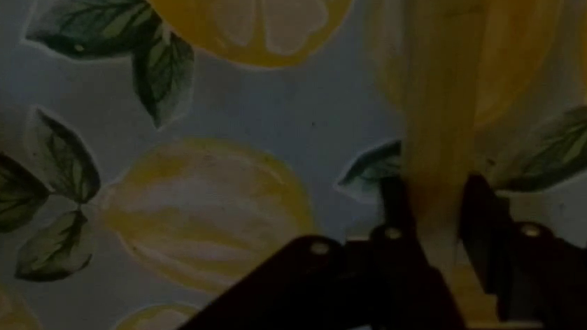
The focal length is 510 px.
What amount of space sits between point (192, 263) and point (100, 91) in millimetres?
75

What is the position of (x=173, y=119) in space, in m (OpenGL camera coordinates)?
(-0.043, 0.017, -0.192)

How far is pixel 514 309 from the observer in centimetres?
11.8

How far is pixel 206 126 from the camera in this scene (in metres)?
0.19

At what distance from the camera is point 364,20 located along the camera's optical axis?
0.17 m

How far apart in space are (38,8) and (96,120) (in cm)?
4.2

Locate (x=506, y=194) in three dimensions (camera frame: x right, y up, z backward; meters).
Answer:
(0.080, -0.011, -0.187)

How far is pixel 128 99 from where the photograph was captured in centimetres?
19.1

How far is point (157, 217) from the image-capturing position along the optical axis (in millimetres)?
207

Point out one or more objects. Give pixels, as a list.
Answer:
- wooden spoon (444,52)

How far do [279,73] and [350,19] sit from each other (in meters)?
0.03

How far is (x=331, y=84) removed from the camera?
17.9 centimetres

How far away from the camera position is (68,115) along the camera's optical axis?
7.72 inches

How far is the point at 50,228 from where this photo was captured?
0.21 m

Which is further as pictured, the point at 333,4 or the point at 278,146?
the point at 278,146

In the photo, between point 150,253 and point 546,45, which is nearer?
point 546,45

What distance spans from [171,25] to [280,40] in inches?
1.47

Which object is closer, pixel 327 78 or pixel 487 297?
pixel 327 78
